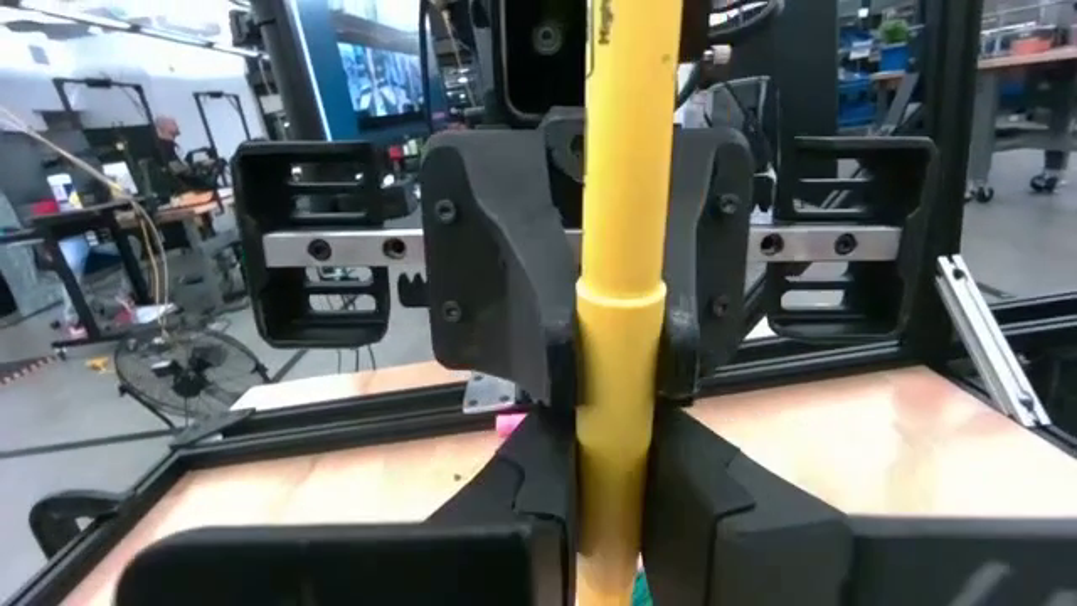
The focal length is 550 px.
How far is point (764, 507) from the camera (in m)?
0.060
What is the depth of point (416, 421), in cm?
51.8
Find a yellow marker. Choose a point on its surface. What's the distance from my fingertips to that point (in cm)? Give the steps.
Where the fingertips would meet: at (593, 403), depth ≈ 11.0 cm
Yellow marker: at (615, 288), depth ≈ 7.4 cm
Ahead = object depth - fingertip depth = 7.4 - 11.0 = -3.6 cm
Right of the fingertips ≈ 0.0 cm
Down from the fingertips ≈ -2.2 cm
Straight-line distance = sqrt(ahead^2 + right^2 + down^2) = sqrt((-3.6)^2 + 0.0^2 + (-2.2)^2) = 4.2 cm
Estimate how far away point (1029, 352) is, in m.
0.505
